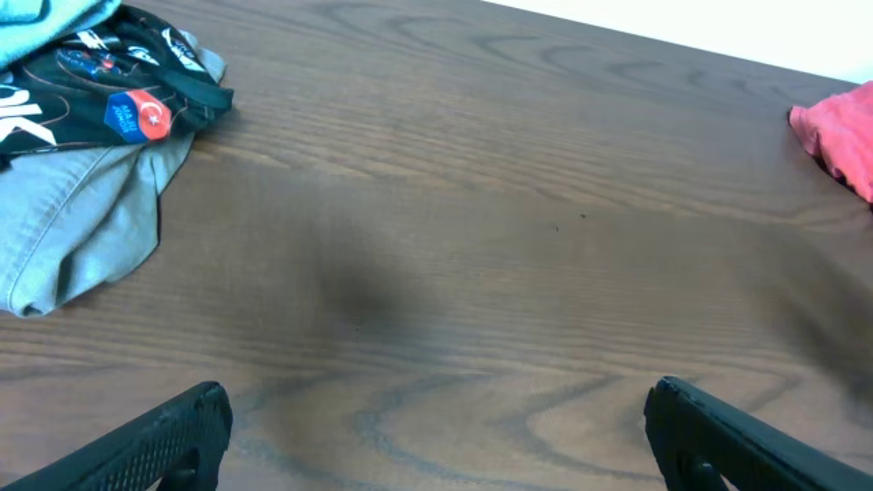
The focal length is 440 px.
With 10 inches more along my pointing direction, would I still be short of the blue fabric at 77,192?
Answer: nope
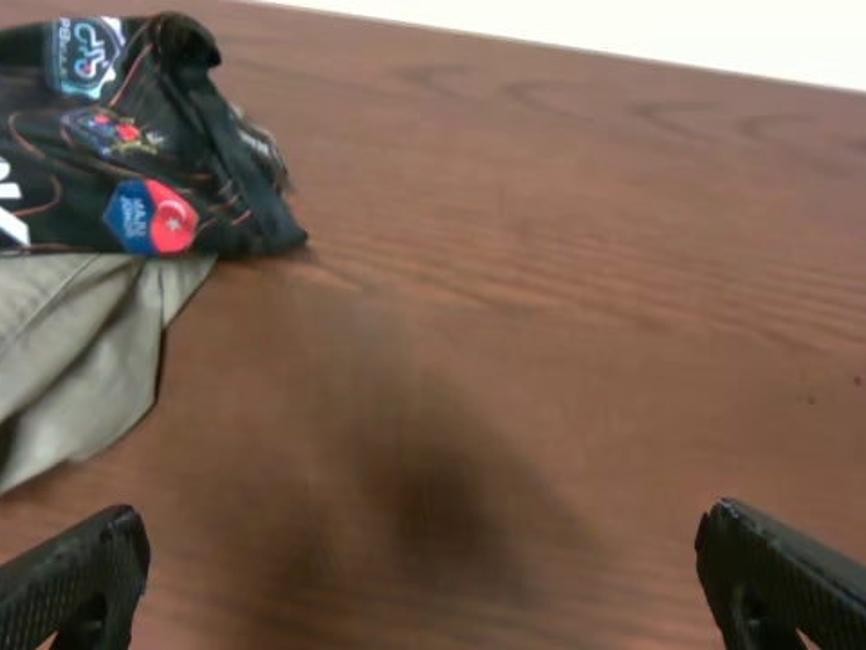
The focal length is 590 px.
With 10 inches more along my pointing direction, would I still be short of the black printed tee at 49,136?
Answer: nope
